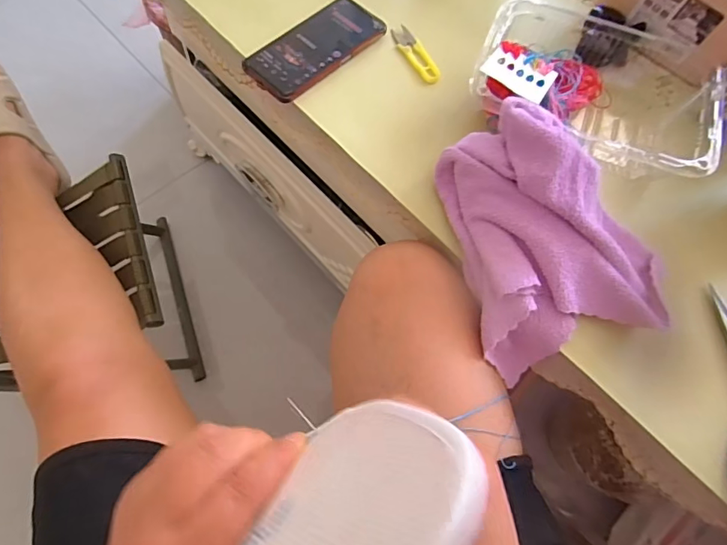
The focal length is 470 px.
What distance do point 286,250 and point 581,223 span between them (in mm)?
932

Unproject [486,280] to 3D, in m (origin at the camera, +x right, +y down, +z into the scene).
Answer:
(0.104, 0.006, 0.417)

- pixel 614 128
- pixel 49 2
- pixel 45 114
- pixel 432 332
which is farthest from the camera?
pixel 49 2

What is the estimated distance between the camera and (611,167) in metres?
0.500

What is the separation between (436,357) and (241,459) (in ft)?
0.744

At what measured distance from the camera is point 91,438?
451 millimetres

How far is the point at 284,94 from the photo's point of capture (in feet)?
1.597

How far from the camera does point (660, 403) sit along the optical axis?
0.407 meters

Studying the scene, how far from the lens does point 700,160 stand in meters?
0.439

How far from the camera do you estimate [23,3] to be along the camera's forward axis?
124.6 cm

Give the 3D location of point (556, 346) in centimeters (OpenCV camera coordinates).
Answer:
(16.0, 6.1, 41.5)

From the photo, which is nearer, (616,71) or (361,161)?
(361,161)

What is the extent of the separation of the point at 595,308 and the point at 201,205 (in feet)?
3.506

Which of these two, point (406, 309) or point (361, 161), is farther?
point (361, 161)

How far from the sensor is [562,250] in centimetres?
40.5

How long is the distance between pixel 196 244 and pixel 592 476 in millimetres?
1036

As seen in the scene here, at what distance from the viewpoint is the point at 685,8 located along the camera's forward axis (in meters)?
0.513

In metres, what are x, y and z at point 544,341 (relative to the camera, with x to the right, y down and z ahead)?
(0.151, 0.057, 0.418)

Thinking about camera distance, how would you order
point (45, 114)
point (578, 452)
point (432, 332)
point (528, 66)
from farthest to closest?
1. point (45, 114)
2. point (578, 452)
3. point (528, 66)
4. point (432, 332)

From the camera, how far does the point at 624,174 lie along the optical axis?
494mm

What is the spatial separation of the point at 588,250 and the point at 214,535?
0.351 m

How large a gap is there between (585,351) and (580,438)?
11.63 inches

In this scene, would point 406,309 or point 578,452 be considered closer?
point 406,309
